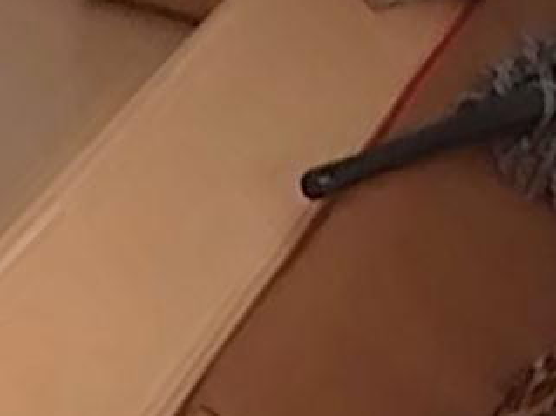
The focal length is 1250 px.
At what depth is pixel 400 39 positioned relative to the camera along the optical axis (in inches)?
41.29

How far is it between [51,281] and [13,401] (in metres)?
0.128

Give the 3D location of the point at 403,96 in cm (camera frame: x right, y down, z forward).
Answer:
(10.2, -9.1, 101.1)

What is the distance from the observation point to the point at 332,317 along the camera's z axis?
2.700ft

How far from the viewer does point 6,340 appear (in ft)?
3.223

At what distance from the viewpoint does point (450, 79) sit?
98.4 centimetres

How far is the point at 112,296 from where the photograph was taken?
967 mm

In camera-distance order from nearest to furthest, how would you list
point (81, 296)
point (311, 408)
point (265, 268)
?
1. point (311, 408)
2. point (265, 268)
3. point (81, 296)

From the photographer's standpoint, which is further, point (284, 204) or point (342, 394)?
point (284, 204)

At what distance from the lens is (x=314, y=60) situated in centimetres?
108.0

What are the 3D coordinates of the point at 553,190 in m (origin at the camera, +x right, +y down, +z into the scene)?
(0.195, -0.012, 0.879)

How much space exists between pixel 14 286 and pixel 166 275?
0.154 metres

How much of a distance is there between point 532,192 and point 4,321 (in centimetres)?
42.6

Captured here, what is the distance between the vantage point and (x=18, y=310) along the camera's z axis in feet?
3.293

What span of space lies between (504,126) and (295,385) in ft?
0.916

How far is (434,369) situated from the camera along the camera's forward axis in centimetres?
77.0

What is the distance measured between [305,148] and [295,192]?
48 millimetres

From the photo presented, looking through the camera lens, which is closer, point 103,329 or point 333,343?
point 333,343

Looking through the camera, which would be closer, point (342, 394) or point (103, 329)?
point (342, 394)

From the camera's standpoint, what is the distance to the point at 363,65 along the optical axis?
1.038m

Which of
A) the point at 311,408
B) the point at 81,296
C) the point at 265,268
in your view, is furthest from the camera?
the point at 81,296

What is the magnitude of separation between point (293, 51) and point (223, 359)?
39.3 cm

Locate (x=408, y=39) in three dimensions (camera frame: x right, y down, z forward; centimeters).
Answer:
(11.0, -14.3, 104.9)
